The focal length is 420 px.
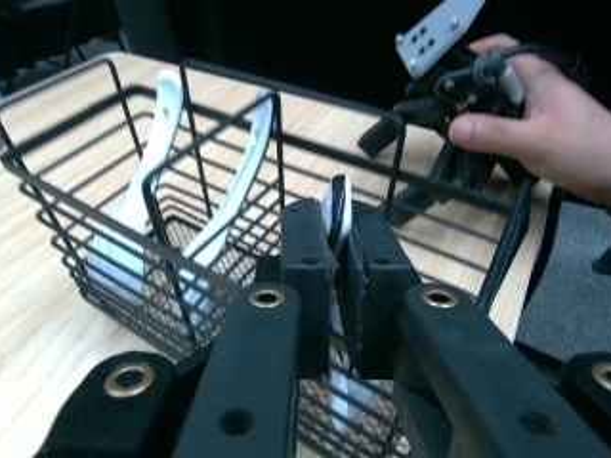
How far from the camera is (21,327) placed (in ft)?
0.864

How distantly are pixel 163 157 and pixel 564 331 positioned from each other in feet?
3.630

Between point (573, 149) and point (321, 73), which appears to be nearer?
point (573, 149)

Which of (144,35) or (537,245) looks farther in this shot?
(144,35)

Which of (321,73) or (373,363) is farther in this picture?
(321,73)

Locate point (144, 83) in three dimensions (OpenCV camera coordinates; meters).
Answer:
(-0.206, -0.186, 0.521)

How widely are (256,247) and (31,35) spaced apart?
241.1 cm

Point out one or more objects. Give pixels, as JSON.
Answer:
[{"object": "basket", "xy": [400, 147]}]

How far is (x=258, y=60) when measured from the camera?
1.321m

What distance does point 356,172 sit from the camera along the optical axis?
39.2 cm

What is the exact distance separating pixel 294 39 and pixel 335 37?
0.474 ft

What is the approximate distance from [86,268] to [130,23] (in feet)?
4.672

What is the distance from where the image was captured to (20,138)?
43.0 centimetres

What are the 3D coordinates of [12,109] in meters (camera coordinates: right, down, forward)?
(-0.346, -0.141, 0.476)

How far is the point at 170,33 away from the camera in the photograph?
1.435 meters

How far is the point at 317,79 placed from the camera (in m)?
1.208

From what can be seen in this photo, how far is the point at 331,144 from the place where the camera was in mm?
414

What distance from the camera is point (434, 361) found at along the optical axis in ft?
0.205
